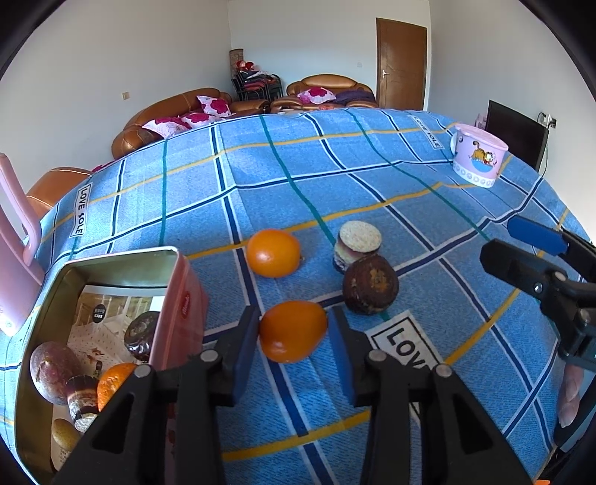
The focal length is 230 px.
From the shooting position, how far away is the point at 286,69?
9.758 feet

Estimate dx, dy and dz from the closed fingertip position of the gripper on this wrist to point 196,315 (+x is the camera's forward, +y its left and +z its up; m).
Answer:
(0.003, 0.060, -0.003)

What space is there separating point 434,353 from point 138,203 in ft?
1.127

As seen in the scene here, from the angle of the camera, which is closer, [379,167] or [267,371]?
[267,371]

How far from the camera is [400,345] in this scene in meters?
0.123

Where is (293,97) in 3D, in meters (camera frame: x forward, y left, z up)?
(2.752, -0.035, 2.296)

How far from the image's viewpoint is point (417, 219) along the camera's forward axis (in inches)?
7.95

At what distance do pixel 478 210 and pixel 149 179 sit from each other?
16.97 inches

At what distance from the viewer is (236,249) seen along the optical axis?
19.2 centimetres

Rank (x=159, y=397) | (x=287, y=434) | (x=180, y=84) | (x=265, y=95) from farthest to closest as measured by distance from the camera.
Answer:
(x=265, y=95) → (x=180, y=84) → (x=287, y=434) → (x=159, y=397)

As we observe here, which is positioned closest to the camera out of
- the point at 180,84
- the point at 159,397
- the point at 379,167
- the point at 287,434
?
the point at 159,397

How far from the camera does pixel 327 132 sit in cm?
30.9

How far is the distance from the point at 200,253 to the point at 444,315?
0.668 feet

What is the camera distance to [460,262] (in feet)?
0.528

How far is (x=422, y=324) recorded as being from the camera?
13.0 cm

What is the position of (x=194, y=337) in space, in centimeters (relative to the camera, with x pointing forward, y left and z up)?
(12.4, 5.9, -5.0)

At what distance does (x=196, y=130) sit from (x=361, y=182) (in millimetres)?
259

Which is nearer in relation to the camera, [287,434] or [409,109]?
[287,434]

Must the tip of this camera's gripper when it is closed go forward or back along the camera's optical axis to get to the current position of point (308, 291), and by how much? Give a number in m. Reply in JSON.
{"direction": "forward", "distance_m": 0.027}

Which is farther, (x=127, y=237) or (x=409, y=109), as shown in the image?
(x=409, y=109)

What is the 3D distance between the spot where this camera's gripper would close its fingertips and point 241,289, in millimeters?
49

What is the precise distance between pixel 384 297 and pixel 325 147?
24.9 centimetres

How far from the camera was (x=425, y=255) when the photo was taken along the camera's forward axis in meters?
0.172

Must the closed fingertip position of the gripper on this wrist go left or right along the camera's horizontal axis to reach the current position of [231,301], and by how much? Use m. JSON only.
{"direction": "left", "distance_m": 0.042}

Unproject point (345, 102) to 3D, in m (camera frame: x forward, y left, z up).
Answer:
(2.640, -0.768, 2.170)

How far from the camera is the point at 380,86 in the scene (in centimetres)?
291.5

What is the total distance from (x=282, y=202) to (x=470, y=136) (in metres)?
0.309
